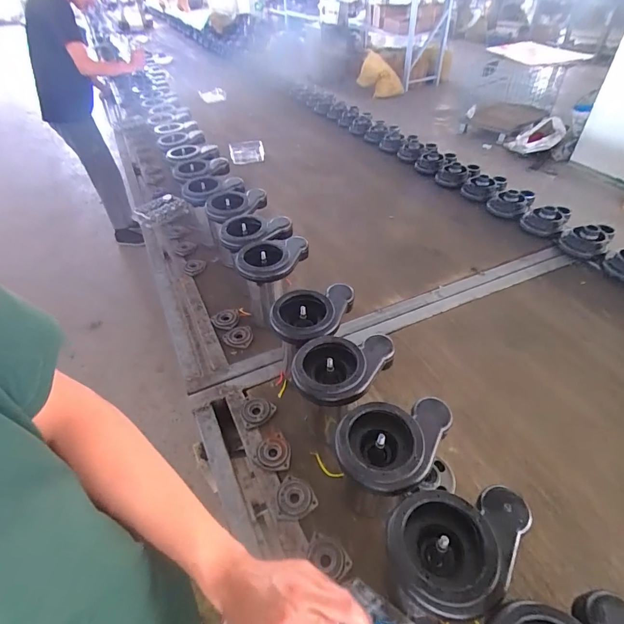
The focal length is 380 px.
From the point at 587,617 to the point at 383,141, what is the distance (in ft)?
5.706

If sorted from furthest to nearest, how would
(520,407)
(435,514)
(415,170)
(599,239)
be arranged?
1. (415,170)
2. (599,239)
3. (520,407)
4. (435,514)

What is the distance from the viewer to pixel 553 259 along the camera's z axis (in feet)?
3.596

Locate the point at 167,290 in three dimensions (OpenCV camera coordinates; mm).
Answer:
(-396, -60, 1038)

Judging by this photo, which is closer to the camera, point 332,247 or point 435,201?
point 332,247

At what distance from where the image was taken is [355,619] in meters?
0.345

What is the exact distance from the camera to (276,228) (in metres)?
0.914

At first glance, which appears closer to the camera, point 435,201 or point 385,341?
point 385,341

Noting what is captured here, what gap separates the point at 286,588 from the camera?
1.167 ft

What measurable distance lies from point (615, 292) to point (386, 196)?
2.694ft

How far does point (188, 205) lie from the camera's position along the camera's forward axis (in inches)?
52.37

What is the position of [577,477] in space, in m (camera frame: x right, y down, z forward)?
(0.447, 0.279, 0.637)

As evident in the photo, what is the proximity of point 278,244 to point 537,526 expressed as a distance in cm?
70.8

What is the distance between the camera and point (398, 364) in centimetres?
81.7

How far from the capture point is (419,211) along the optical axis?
52.62 inches

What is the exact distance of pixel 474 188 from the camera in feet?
4.521

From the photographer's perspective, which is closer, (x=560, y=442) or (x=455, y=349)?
(x=560, y=442)

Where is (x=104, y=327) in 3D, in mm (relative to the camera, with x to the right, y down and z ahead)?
(-1198, 91, 2189)

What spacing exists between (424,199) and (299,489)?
1140mm

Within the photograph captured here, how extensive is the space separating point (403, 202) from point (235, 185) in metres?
0.645

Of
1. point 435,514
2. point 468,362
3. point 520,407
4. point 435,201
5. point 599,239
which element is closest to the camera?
point 435,514

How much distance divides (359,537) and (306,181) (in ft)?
4.208

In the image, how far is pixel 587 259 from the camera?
1086 mm
